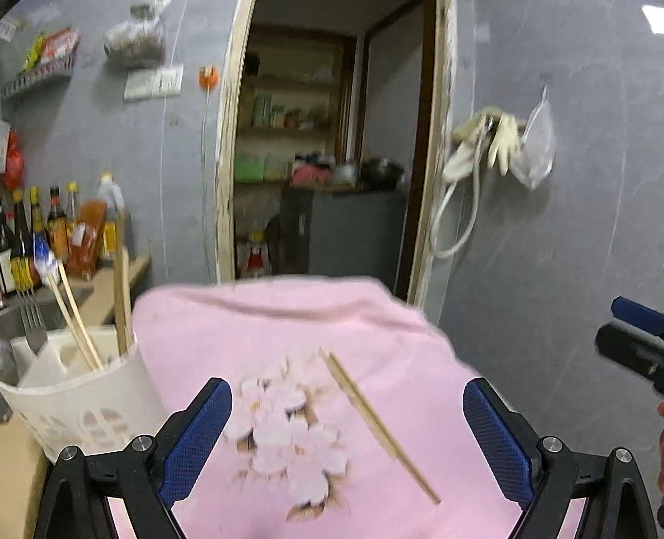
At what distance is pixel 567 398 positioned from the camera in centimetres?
57.7

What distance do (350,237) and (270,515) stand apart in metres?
1.245

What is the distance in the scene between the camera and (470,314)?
1.004m

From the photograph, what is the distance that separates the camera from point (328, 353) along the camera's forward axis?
386mm

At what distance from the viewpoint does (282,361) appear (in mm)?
360

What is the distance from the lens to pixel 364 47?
5.561 feet

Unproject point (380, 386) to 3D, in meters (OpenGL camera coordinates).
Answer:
(0.058, -0.139, -0.328)

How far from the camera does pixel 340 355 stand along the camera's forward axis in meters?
0.385

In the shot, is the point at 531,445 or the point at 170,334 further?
the point at 170,334

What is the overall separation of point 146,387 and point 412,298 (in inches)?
42.95

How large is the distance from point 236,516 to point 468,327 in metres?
1.040

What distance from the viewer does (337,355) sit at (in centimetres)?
38.4

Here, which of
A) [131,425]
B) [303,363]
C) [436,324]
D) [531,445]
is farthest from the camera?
[436,324]

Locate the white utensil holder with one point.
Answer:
(73,407)

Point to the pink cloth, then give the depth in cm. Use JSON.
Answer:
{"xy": [391, 528], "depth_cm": 16.0}

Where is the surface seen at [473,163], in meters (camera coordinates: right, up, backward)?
(0.446, 0.351, -0.830)

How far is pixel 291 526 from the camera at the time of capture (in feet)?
0.514

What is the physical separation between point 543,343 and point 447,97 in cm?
88.8

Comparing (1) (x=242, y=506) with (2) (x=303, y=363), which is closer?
(1) (x=242, y=506)
